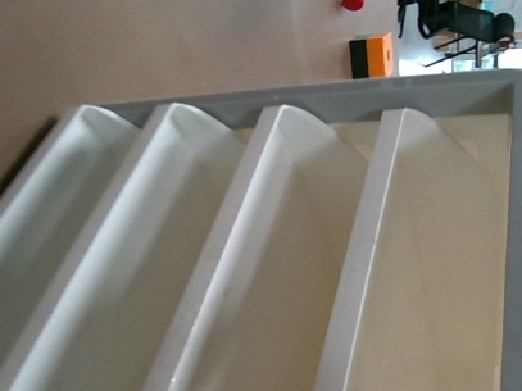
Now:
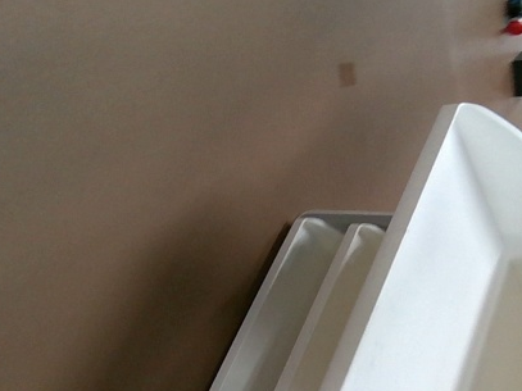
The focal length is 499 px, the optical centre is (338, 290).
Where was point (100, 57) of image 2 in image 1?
out of view
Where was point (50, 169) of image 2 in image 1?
out of view
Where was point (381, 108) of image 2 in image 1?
[204, 14]
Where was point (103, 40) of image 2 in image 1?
out of view
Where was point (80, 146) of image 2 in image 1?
out of view
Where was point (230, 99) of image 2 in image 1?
out of view
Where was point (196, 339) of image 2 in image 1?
out of view
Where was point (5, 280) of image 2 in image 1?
out of view
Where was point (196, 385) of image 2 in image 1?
out of view
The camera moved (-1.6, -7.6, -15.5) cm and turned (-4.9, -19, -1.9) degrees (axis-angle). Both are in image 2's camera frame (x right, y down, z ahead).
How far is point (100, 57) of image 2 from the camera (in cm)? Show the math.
In image 1: out of view, so can't triangulate
Depth by eye ≈ 32.7 cm
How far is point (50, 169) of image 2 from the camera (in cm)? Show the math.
In image 1: out of view, so can't triangulate
Depth by eye ≈ 31.1 cm
